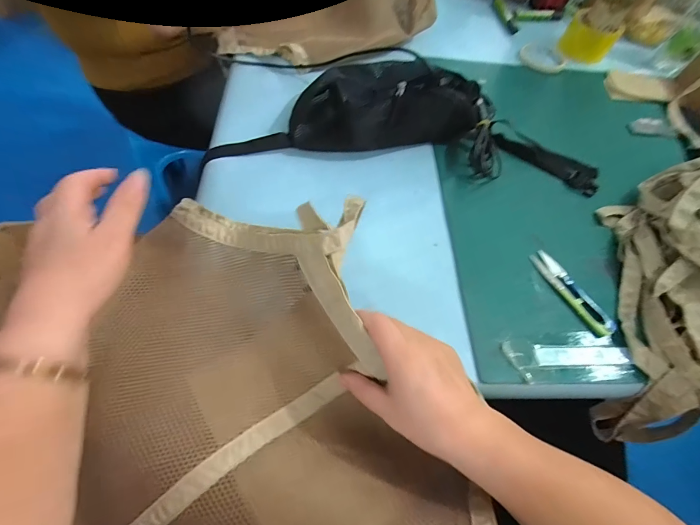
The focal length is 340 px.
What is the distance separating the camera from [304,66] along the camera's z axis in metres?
0.569

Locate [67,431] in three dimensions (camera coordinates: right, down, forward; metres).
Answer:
(-0.180, 0.108, 0.217)

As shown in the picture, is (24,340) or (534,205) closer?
(24,340)

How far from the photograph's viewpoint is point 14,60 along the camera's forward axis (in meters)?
1.846

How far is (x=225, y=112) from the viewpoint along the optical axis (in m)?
0.516

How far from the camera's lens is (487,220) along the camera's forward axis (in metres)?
0.464

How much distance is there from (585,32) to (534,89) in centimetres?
14.8

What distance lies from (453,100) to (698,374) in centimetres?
42.0

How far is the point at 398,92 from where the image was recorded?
0.468 m

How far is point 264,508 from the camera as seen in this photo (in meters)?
0.263

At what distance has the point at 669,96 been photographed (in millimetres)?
606

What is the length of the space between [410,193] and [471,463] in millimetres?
336

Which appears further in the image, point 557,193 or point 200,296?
point 557,193

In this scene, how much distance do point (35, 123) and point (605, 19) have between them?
2.679 meters

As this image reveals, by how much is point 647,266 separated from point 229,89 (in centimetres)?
63.4

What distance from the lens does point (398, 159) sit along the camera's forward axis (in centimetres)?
49.6

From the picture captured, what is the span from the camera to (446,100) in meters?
0.474

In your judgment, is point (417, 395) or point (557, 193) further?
point (557, 193)

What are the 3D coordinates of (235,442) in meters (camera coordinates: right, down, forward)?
(-0.096, 0.151, 0.285)

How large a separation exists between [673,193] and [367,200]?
407 millimetres

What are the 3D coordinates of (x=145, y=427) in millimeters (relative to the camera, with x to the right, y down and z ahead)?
(-192, 154, 318)

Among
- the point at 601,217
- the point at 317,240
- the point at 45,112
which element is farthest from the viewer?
the point at 45,112

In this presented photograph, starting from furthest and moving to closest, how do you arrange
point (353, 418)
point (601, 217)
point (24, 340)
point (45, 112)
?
point (45, 112) → point (601, 217) → point (353, 418) → point (24, 340)
